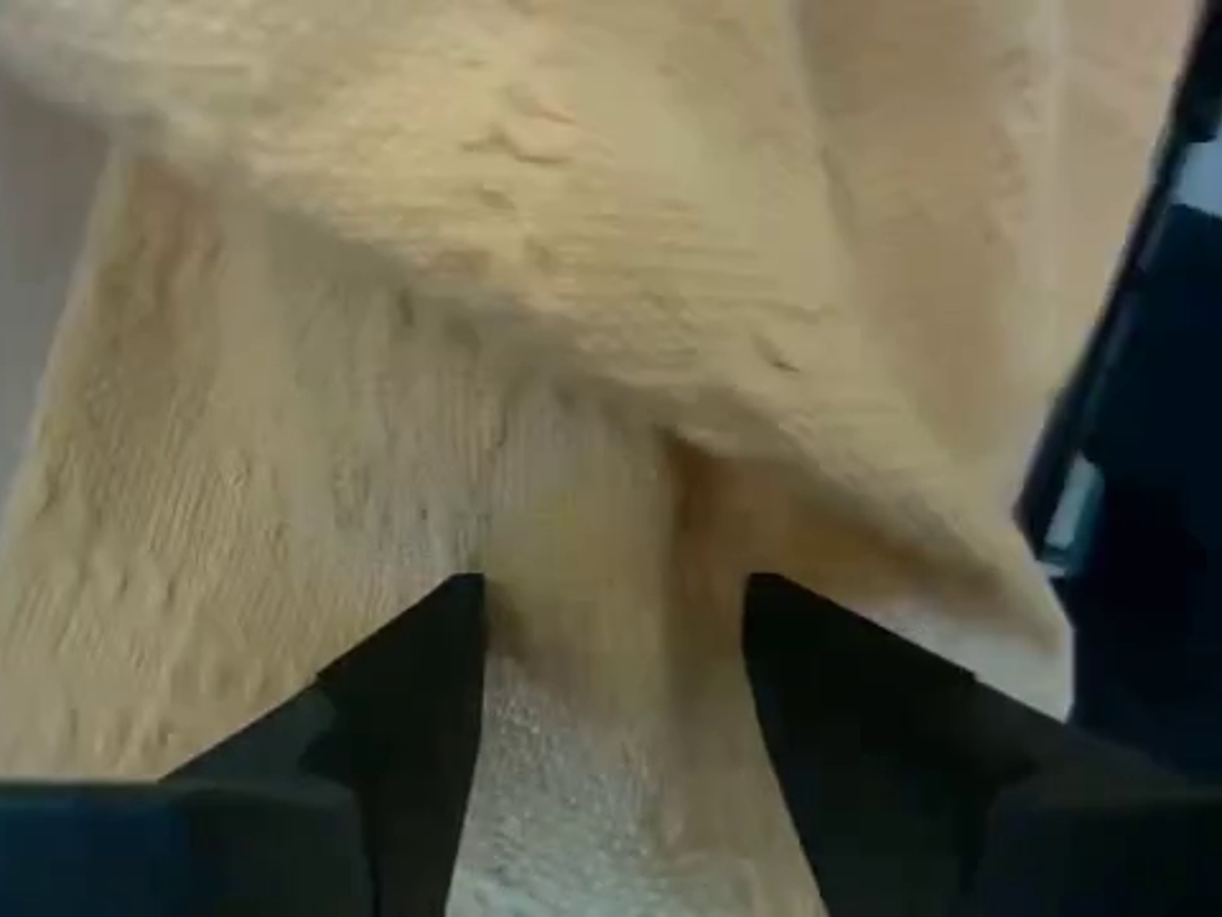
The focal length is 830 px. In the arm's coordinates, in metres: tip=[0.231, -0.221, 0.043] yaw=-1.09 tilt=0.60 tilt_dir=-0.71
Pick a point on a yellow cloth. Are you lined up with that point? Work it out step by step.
Yellow cloth: pixel (586, 551)
Going straight down, the gripper lands at: (617, 610)
Gap right in the picture ≈ -0.006 m
Gap up in the picture ≈ 0.009 m
Picture right, in the arm's axes = (cos(yaw), sin(yaw)) = (cos(-1.09), sin(-1.09)) = (0.462, -0.887)
Picture up, in the arm's axes = (-sin(yaw), cos(yaw)) = (0.887, 0.462)
Move = gap right × picture right + gap up × picture up = -0.006 × (0.462, -0.887) + 0.009 × (0.887, 0.462) = (0.005, 0.009) m
New position = tip + move = (0.231, -0.221) + (0.005, 0.009) = (0.236, -0.212) m
Length of the move = √(0.005² + 0.009²) = 0.010 m
Lined up (within 0.02 m)? 0.010 < 0.02, so yes
